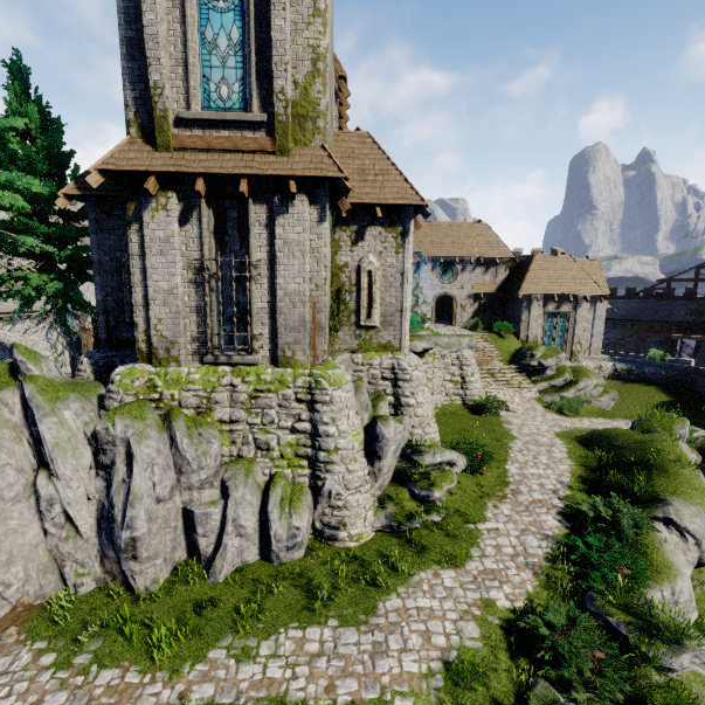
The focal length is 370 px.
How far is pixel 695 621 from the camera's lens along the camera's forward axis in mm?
10154

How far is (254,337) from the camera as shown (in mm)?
11778

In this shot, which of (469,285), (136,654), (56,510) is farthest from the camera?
(469,285)

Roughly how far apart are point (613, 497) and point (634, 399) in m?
20.7

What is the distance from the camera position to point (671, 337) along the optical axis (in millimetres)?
42541

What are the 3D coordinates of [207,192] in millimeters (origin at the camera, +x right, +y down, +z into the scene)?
(-4238, -4696, 11067)

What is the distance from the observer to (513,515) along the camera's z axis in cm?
1239

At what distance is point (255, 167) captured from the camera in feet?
35.4

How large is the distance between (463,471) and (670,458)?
7.48m

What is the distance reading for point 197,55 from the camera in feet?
34.9

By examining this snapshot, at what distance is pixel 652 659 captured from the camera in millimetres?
7719

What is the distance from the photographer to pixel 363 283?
1453 centimetres

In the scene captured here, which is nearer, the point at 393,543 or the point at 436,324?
the point at 393,543

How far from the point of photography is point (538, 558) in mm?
10663

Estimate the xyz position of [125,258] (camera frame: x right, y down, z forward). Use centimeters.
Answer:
(-848, -350, 1417)

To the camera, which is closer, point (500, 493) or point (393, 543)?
point (393, 543)

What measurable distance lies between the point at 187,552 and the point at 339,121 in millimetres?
20967

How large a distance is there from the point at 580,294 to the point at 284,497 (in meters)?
28.8

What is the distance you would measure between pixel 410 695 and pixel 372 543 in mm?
4274

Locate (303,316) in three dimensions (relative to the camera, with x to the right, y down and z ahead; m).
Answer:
(-1.51, -1.12, 11.62)

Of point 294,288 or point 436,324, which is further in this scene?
point 436,324

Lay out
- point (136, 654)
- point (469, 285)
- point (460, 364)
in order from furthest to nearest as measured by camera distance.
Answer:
1. point (469, 285)
2. point (460, 364)
3. point (136, 654)

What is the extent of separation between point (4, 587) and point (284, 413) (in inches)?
305
